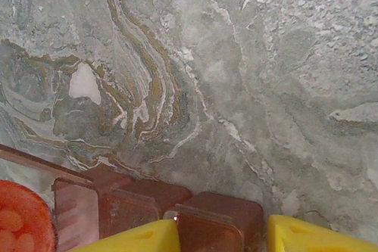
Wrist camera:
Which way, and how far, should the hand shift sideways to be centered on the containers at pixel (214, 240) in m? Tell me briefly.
0.003 m to the left, more or less.

